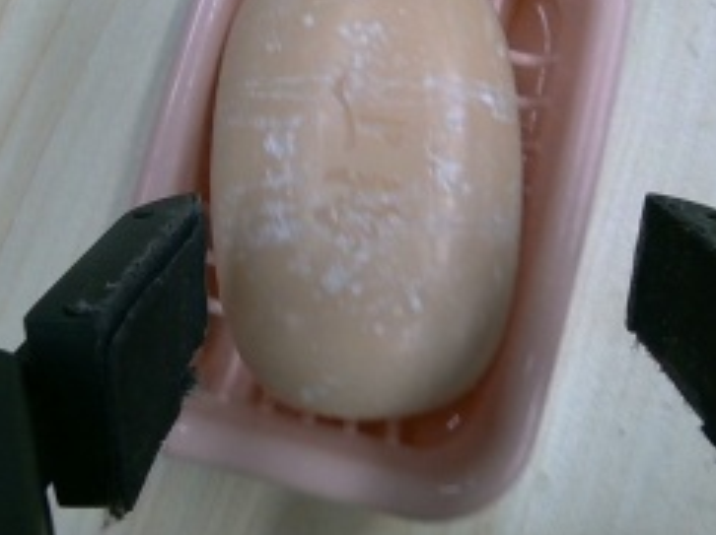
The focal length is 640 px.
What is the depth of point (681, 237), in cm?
8.8
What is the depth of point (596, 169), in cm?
12.3
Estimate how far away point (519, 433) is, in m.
0.118
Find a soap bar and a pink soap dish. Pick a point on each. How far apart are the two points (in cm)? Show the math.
Soap bar: at (365, 128), depth ≈ 11.0 cm
Pink soap dish: at (430, 465), depth ≈ 12.2 cm
Offset in the image plane ≈ 6.4 cm
Depth offset = 12.2 - 11.0 = 1.2 cm
Distance = √(offset in the image plane² + depth offset²) = √(6.4² + 1.2²) = 6.5 cm
